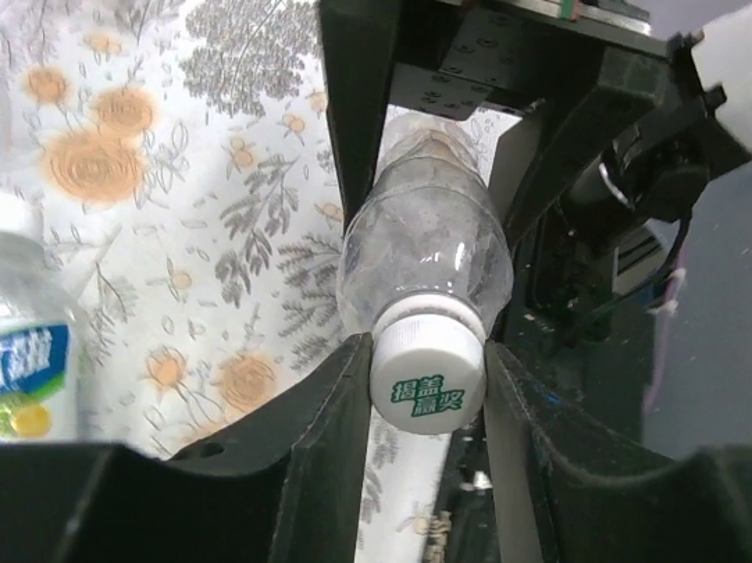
Is the bottle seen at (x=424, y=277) misaligned with the gripper's forward direction by a distance of more than 3 centimetres? Reply YES or NO.
Answer: NO
Is the gap between the gripper fingertips and the white cap seen at (x=427, y=364) larger than 4 centimetres, measured in a straight line? Reply YES or NO.
Answer: NO
